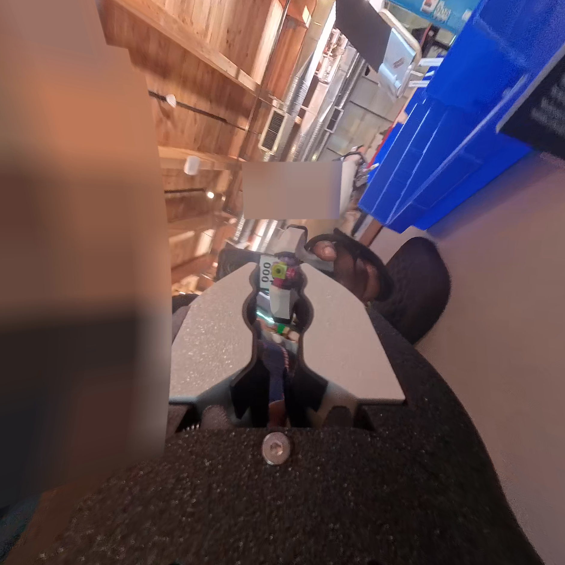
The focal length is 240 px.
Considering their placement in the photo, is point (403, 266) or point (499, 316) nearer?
point (499, 316)

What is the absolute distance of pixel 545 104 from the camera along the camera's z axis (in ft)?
0.254

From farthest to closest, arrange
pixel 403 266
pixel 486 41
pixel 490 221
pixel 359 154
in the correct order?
1. pixel 359 154
2. pixel 486 41
3. pixel 403 266
4. pixel 490 221

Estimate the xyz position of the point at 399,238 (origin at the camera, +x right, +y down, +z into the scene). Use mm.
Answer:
(216, -81, 450)

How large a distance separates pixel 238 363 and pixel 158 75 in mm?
3792

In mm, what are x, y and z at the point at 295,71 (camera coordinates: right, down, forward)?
(215, -3495, 4000)

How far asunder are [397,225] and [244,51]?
4841 millimetres

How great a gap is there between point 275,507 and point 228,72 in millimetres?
4175

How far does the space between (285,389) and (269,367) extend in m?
0.029

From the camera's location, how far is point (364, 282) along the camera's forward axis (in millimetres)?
216

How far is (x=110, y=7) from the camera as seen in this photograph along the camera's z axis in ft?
6.662

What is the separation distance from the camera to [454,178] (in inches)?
9.68

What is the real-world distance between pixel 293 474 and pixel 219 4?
14.798 feet

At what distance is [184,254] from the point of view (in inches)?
195.81

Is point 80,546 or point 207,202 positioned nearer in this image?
point 80,546

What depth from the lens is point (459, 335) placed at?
0.167 meters

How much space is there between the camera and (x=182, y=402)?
0.205 feet

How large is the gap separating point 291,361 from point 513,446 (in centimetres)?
21.8

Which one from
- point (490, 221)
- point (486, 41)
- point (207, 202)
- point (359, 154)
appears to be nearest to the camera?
point (490, 221)

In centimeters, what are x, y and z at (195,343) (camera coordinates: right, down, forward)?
(-2.8, 2.0, 7.9)

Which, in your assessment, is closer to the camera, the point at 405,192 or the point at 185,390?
the point at 185,390

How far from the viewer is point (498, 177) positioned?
0.782 ft

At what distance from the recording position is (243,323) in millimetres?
87
